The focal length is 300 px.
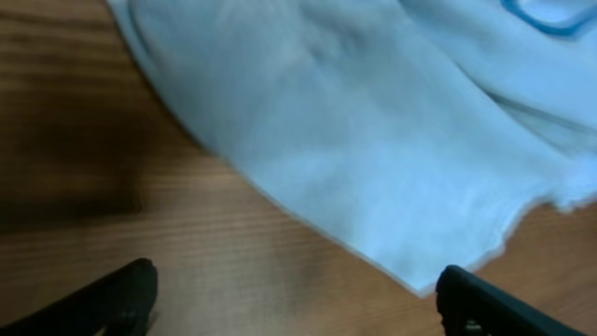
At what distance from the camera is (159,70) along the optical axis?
0.352ft

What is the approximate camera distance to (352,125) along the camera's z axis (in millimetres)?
138

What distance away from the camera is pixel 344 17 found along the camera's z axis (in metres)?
0.126

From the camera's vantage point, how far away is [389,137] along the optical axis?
0.147m

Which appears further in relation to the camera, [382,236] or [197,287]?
[382,236]

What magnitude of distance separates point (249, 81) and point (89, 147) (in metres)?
0.062

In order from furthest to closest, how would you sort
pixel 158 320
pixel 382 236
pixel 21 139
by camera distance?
pixel 382 236 → pixel 158 320 → pixel 21 139

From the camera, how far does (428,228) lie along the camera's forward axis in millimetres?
169

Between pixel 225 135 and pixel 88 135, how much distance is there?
0.153 ft

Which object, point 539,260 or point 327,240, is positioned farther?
point 539,260

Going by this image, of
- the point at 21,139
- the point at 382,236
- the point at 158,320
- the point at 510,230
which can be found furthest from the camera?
the point at 510,230

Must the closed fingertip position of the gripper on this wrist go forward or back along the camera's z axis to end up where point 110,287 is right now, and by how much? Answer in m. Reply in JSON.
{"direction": "back", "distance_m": 0.023}

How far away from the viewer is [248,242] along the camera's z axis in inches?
5.26

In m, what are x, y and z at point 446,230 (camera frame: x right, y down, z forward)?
(0.085, 0.036, 0.175)

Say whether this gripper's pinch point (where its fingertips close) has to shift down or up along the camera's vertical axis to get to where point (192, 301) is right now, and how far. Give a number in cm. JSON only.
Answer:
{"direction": "down", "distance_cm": 2.4}

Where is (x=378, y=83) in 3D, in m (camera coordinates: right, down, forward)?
(0.036, -0.039, 0.138)

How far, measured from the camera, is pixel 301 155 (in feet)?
0.437

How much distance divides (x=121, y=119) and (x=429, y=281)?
0.589 feet

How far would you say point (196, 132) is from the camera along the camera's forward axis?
4.57 inches

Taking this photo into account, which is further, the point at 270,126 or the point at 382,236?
the point at 382,236

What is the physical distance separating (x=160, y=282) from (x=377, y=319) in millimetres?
119

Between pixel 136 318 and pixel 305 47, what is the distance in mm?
110

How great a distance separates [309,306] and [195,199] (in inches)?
3.18

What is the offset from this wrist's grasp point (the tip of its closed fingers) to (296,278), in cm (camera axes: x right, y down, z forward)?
(-0.1, 1.9, 5.1)

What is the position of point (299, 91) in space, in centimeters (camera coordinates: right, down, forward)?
(0.0, -3.2, 12.6)

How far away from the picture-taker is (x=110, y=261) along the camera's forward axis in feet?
0.380

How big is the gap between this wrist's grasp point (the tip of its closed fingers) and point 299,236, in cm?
4.7
